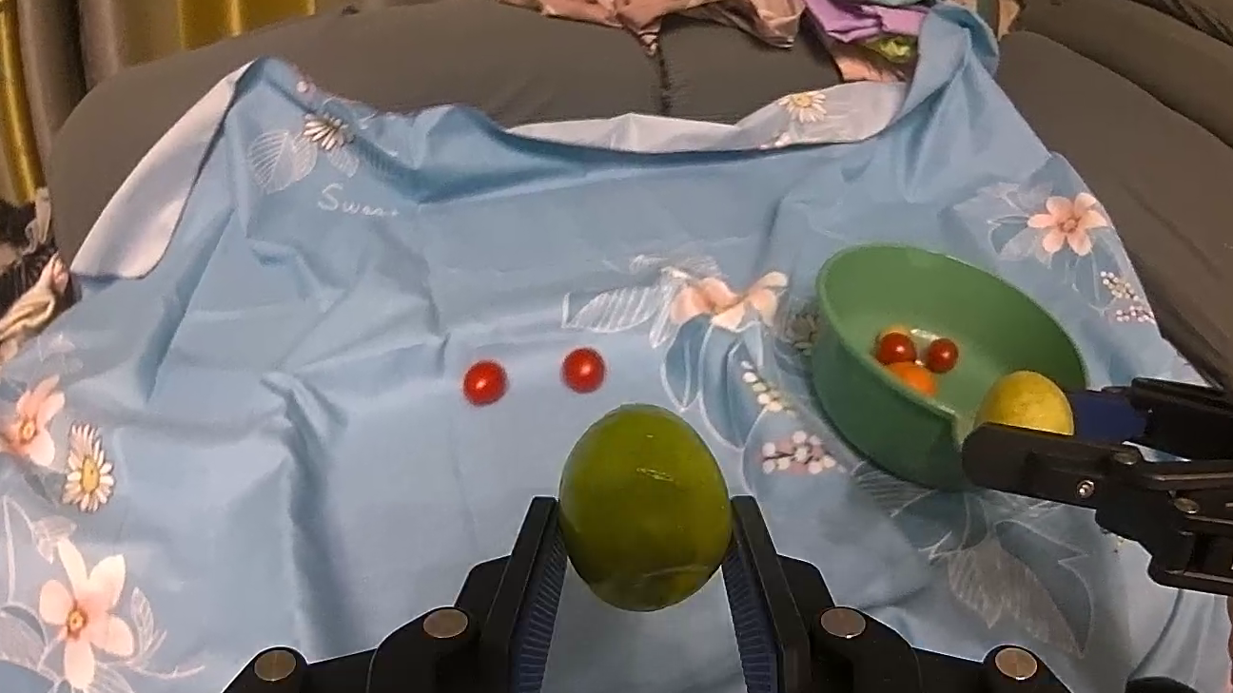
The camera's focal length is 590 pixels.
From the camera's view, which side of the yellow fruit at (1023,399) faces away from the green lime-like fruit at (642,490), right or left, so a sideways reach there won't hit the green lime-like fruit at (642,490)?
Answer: Right.
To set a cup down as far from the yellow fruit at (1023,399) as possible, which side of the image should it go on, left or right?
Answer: Left.
